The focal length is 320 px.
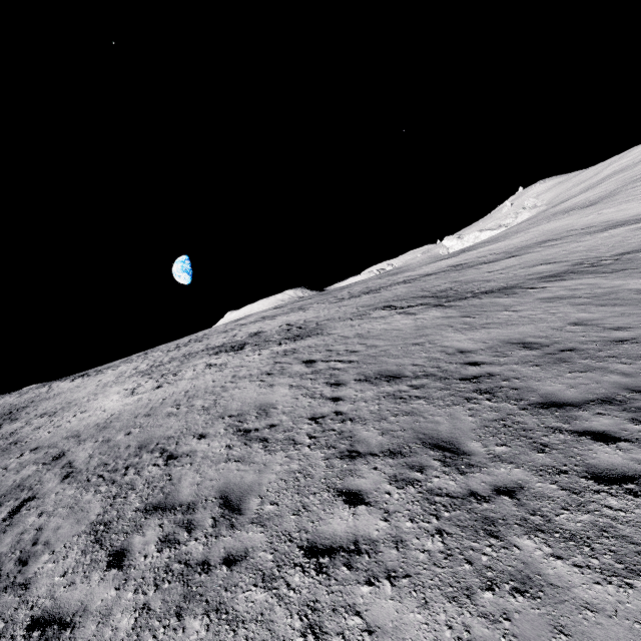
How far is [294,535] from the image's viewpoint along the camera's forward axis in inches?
192

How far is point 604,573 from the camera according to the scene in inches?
130

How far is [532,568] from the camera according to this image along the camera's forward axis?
3.52 m

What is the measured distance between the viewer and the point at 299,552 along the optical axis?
4547mm

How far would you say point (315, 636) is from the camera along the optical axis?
3439 millimetres

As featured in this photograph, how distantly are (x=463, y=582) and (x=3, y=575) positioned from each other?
795 cm

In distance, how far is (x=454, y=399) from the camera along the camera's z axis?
299 inches

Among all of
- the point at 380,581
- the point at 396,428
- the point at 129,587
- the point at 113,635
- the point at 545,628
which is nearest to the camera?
the point at 545,628

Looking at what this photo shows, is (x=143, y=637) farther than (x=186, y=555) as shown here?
No

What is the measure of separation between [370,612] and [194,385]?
15.1 metres

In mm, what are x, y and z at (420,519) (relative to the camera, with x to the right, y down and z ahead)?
(1408, 2808, 4527)

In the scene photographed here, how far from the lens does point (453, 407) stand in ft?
23.8

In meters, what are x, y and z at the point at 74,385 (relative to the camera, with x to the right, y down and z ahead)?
(-33.49, 8.80, 43.66)

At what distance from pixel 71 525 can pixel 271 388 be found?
6551 mm

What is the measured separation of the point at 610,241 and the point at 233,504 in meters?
29.4

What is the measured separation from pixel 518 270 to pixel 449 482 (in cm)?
2168

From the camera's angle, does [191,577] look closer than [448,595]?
No

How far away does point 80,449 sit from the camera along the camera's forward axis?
12016mm

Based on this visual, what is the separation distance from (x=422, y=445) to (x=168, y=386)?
17020mm

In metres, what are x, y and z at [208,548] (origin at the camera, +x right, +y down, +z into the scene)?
(-1.77, 3.62, 5.09)

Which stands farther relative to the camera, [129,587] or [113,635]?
[129,587]

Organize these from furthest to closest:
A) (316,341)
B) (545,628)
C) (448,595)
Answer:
(316,341)
(448,595)
(545,628)

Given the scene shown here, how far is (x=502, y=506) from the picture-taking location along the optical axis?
439 cm
